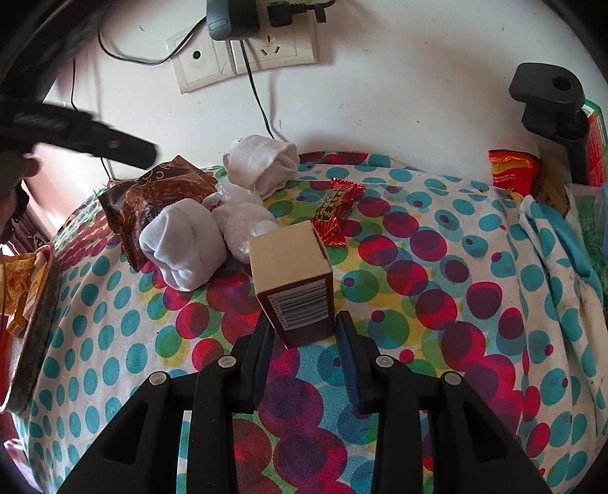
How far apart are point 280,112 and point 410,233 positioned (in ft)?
0.602

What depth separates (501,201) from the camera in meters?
0.170

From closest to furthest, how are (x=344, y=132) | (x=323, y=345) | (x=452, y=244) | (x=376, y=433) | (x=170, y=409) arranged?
(x=170, y=409) → (x=376, y=433) → (x=323, y=345) → (x=452, y=244) → (x=344, y=132)

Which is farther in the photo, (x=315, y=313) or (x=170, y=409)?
(x=315, y=313)

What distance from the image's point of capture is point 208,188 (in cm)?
17.9

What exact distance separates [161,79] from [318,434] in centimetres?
38.3

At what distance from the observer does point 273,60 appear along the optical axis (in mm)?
165

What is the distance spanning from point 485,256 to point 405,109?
0.514ft

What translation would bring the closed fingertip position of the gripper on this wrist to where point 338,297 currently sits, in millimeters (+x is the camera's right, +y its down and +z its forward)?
(21, -12, 12)

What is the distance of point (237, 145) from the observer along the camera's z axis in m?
0.204

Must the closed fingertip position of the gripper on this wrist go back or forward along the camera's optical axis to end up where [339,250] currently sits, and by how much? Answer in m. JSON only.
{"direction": "forward", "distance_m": 0.036}

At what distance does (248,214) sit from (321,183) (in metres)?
0.102

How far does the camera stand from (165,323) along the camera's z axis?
14.4cm

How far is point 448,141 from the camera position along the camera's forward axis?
0.189 m

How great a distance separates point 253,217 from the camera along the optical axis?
148mm

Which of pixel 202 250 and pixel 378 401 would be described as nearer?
pixel 378 401

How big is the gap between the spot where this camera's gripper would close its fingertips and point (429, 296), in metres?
0.079

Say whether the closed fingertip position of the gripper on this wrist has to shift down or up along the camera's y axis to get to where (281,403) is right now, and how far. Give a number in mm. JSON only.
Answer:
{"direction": "down", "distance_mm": 39}

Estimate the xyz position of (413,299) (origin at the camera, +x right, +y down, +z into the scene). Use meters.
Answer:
(0.068, 0.026, 0.132)

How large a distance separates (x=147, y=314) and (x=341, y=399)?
15.4 centimetres

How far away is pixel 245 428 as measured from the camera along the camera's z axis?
0.096 metres

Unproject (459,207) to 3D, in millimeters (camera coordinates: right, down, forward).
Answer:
(144, -47, 177)

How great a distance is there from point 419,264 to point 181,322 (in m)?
0.170

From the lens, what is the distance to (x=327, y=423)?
0.095 meters

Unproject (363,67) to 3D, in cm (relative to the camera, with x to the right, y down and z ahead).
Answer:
(5.6, -17.8, 16.0)

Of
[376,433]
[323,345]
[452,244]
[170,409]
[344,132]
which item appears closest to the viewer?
[170,409]
